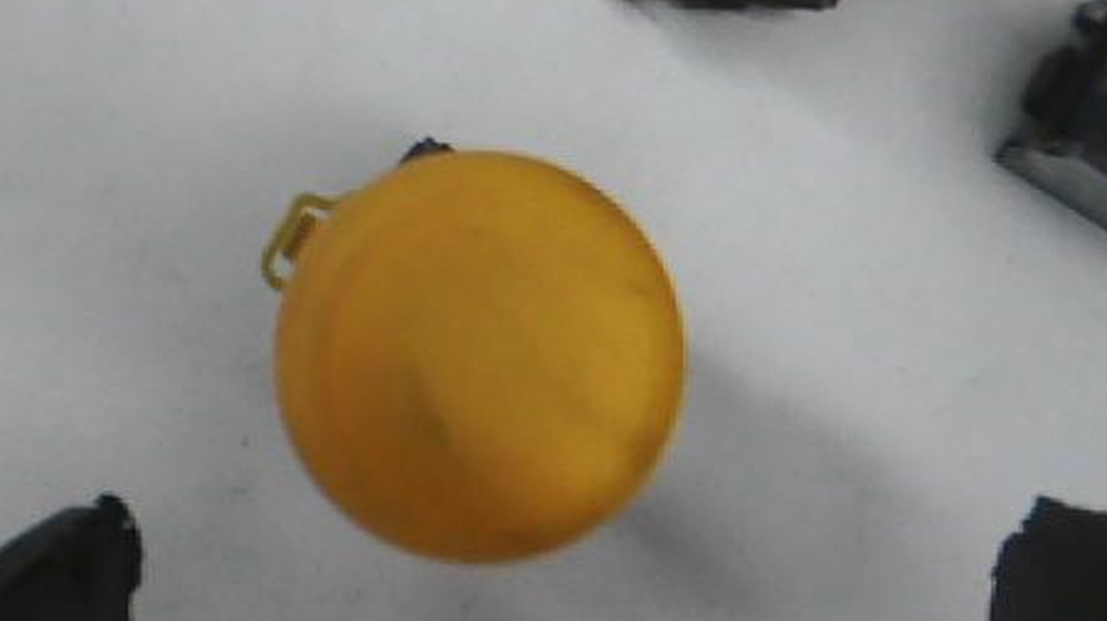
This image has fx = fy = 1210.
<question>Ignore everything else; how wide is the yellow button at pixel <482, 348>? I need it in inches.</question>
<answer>1.5 inches</answer>
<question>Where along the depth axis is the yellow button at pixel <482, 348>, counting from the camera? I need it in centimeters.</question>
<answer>11.1 centimeters</answer>
